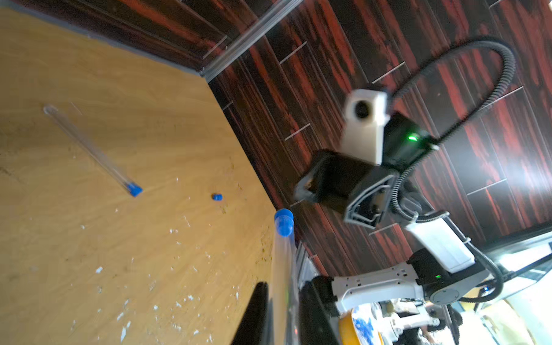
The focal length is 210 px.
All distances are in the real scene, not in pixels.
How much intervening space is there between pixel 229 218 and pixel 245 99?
1.444 feet

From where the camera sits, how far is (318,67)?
69.1 cm

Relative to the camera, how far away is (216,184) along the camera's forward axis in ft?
1.829

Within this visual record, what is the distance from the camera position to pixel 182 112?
572 mm

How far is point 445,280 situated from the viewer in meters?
0.391

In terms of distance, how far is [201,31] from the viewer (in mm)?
605

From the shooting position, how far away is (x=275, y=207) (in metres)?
0.845

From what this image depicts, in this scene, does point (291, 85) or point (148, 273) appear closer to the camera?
point (148, 273)

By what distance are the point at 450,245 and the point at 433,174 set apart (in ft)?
1.237

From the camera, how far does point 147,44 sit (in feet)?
1.764

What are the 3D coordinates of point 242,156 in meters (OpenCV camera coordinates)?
(-0.123, -0.053, 0.767)

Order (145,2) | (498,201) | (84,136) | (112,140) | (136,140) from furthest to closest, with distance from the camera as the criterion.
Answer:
(498,201) > (145,2) > (136,140) > (112,140) > (84,136)

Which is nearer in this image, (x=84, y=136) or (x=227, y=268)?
(x=84, y=136)

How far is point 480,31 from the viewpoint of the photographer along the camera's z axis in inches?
21.95

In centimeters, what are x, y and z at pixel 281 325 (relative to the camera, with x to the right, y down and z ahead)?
(0.3, 7.0, 9.9)

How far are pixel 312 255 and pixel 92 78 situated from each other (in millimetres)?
830

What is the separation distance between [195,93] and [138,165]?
0.369m

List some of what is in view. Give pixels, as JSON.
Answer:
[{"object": "held tube", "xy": [283, 269]}]
